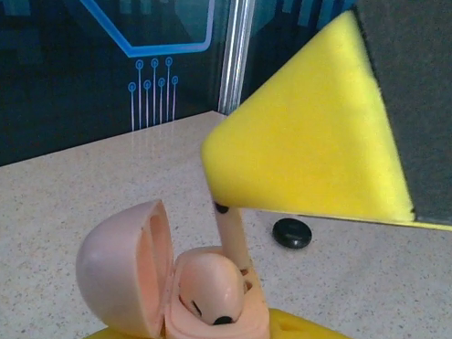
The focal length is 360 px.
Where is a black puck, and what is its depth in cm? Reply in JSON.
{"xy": [292, 233], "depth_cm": 43.5}
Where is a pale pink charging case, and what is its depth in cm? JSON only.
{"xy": [128, 276], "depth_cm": 5.9}
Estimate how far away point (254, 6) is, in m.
0.764
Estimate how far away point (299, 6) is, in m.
0.706
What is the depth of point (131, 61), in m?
0.642
